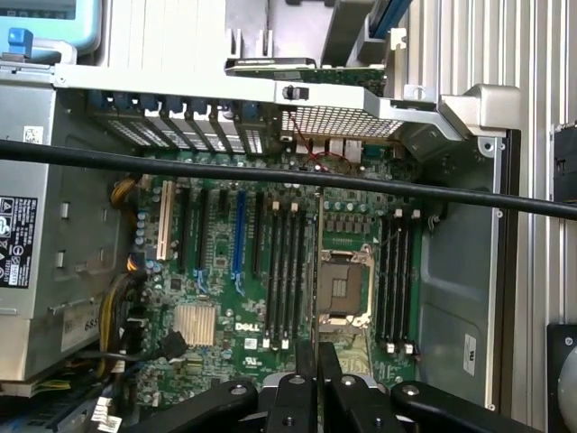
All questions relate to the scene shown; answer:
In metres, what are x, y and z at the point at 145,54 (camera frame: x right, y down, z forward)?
(-0.172, -0.201, 0.425)

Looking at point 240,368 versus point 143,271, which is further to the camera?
point 240,368

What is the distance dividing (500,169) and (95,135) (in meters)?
0.331

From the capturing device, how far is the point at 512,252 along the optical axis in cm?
25.3

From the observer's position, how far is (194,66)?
16.73 inches

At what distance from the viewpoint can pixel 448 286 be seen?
0.341m

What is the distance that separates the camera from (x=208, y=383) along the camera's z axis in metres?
0.390

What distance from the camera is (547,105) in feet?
1.433

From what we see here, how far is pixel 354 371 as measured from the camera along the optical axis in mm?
395

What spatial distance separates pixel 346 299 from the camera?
15.67 inches

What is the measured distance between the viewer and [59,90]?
256 millimetres

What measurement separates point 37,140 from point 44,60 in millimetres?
85

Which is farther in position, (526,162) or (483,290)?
(526,162)

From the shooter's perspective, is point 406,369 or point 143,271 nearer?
point 143,271

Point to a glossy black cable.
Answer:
[270,176]

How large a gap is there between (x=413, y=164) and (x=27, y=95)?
36.8cm

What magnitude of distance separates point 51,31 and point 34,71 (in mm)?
184

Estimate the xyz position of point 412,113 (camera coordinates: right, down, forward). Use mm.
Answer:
(96, -83, 273)
